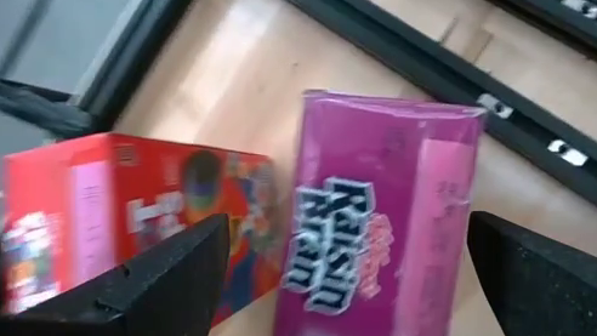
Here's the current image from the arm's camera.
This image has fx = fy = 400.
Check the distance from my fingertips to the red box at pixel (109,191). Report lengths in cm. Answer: 7.0 centimeters in a straight line.
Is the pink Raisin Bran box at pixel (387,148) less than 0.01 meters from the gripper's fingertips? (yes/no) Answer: no
